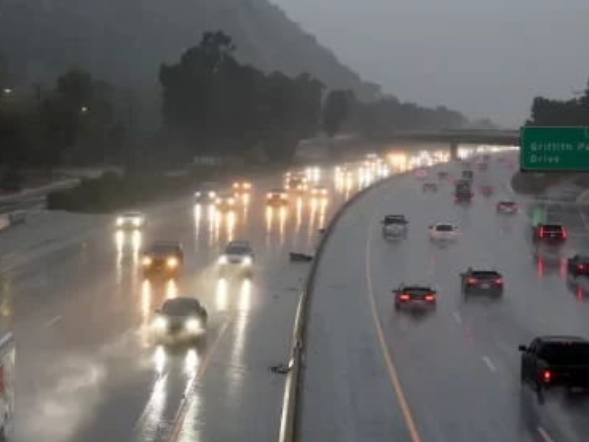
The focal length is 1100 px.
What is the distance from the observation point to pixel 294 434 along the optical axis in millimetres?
20267

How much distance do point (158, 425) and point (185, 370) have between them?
6754 millimetres

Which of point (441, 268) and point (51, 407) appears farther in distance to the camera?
point (441, 268)

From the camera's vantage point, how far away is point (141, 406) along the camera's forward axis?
25855 millimetres

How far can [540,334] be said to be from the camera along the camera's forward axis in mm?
39090

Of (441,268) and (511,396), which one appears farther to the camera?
(441,268)

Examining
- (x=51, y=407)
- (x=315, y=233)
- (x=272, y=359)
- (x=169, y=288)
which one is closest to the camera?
(x=51, y=407)

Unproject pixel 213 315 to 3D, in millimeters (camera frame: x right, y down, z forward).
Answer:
(-3115, 3601, 42021)

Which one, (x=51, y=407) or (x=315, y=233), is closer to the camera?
(x=51, y=407)

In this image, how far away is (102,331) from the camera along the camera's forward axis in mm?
37196

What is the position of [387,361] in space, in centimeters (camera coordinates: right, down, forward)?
(274, 419, 3323)

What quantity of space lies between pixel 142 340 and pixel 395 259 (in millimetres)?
30882

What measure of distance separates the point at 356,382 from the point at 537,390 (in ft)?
15.4

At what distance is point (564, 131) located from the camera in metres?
54.5

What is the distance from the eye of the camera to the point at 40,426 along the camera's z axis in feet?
77.3

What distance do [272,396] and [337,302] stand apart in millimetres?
19446

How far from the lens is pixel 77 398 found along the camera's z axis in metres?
26.6

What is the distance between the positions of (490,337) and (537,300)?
11080 millimetres

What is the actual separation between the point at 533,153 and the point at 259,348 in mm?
25249

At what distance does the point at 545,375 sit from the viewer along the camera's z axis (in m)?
28.0

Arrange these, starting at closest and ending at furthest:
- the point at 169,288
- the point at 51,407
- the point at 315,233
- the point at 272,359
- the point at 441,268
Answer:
the point at 51,407
the point at 272,359
the point at 169,288
the point at 441,268
the point at 315,233

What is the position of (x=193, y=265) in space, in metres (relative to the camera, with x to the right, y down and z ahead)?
(-5.36, 2.39, 58.51)

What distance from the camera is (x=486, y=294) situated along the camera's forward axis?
1935 inches
